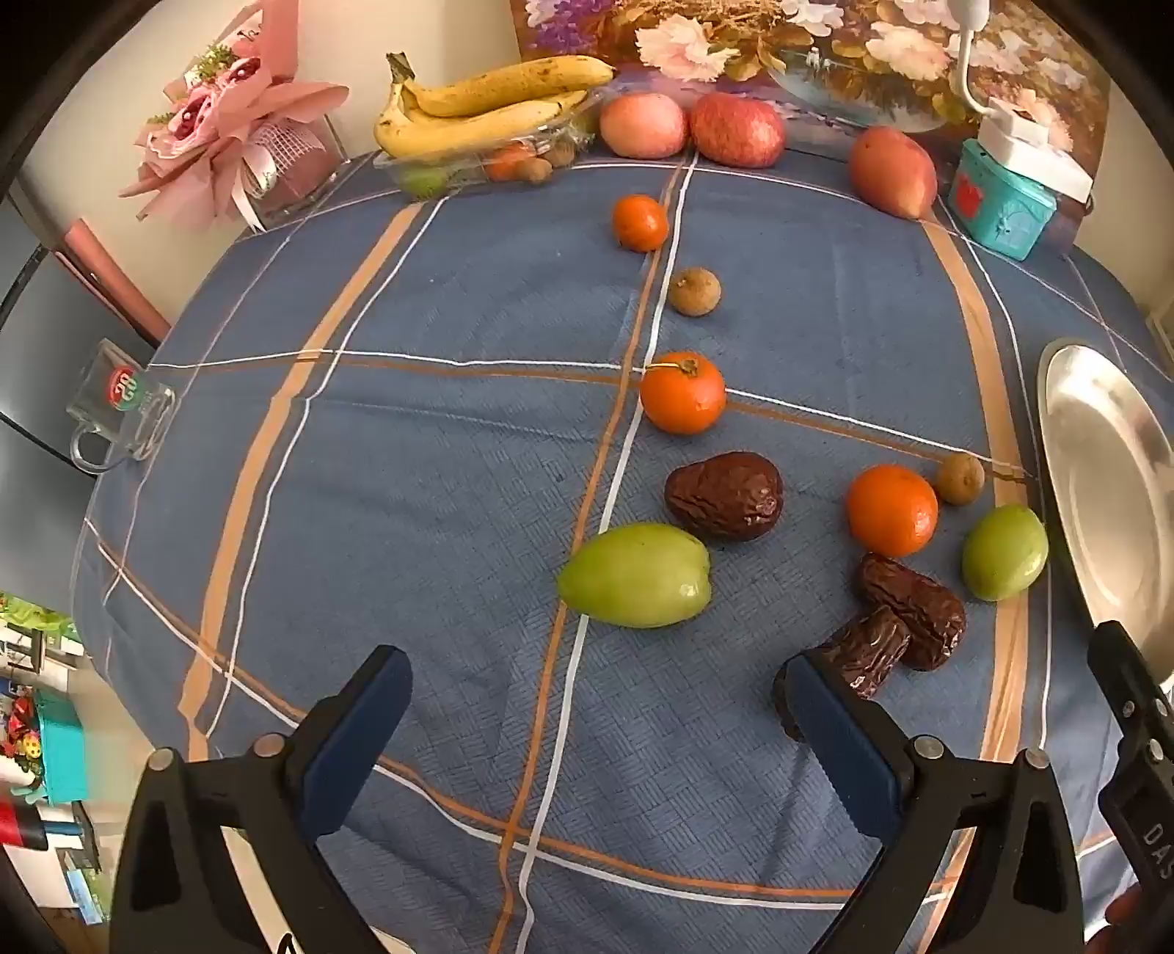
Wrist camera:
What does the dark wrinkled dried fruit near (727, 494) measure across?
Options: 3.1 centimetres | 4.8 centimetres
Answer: 3.1 centimetres
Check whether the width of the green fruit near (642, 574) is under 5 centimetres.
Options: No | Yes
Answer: Yes
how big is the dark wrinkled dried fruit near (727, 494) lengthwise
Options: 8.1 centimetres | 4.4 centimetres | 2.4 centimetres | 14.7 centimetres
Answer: 4.4 centimetres
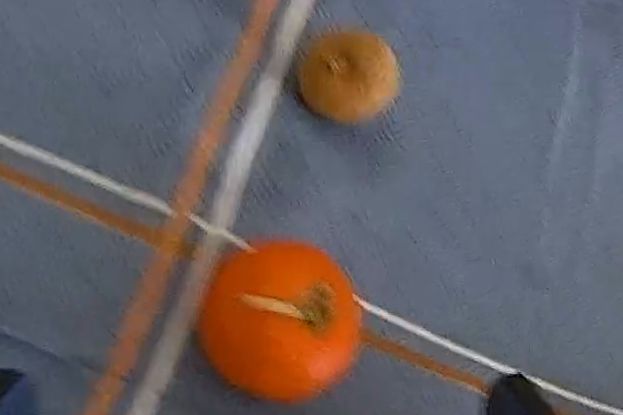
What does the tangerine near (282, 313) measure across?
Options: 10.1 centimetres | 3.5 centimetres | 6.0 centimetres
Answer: 3.5 centimetres
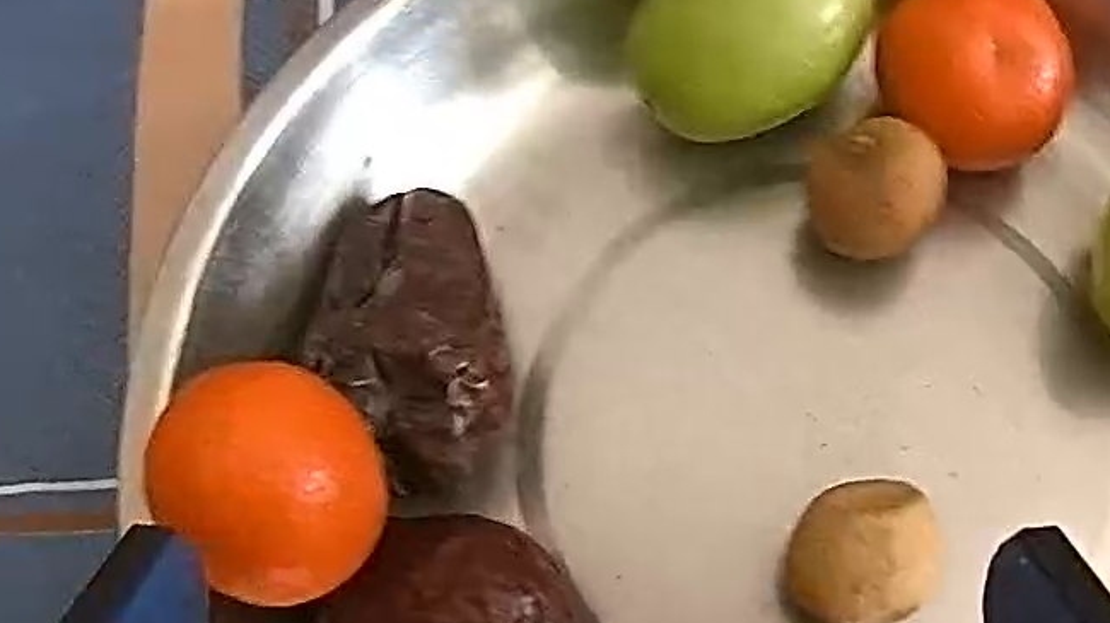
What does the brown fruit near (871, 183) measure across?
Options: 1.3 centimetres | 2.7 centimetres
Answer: 2.7 centimetres
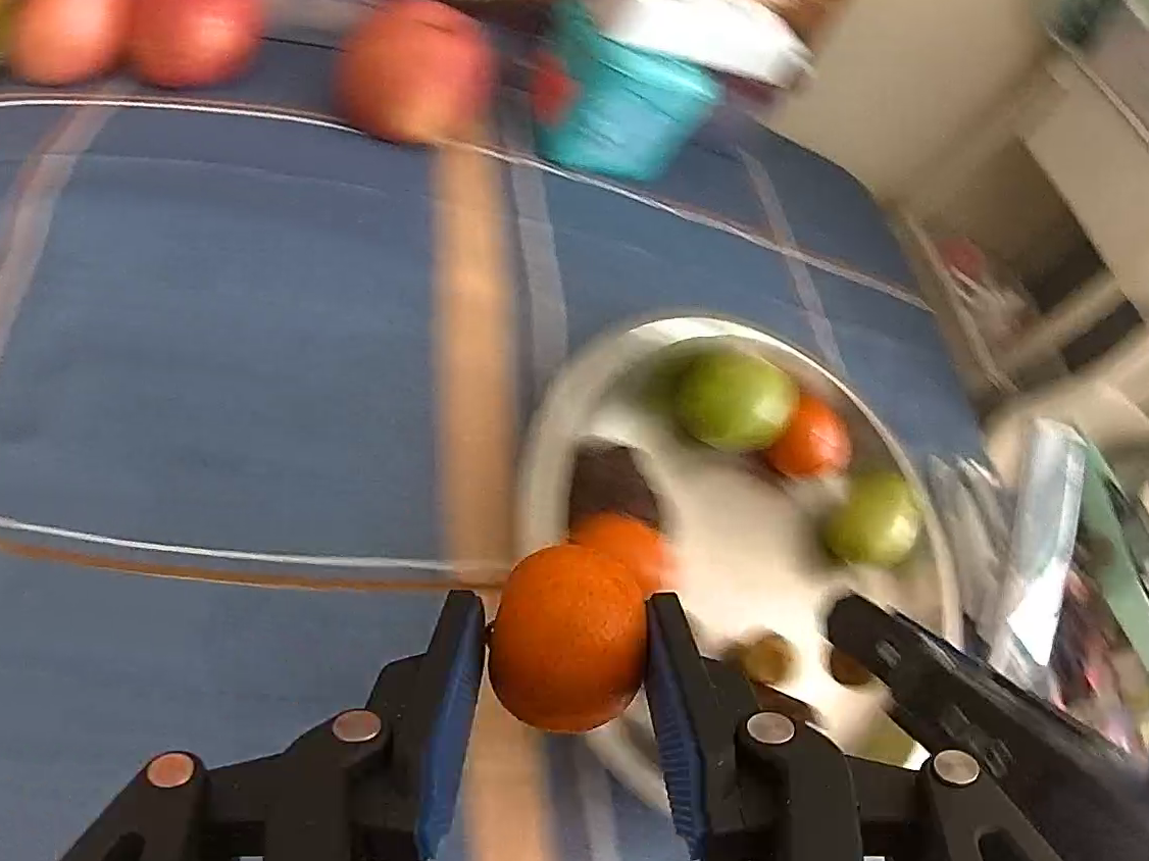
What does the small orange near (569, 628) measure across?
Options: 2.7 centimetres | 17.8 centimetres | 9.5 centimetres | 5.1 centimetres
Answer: 2.7 centimetres
